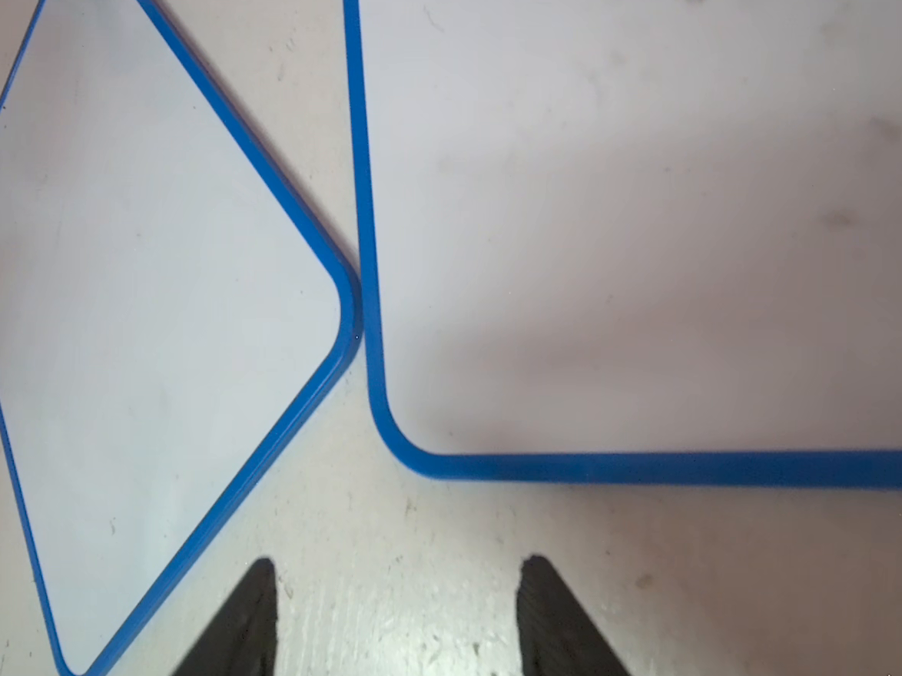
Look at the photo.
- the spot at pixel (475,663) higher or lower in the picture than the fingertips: lower
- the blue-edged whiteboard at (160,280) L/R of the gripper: left
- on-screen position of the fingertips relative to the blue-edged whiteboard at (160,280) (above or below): below
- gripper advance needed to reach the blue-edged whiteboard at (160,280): 13.2 cm
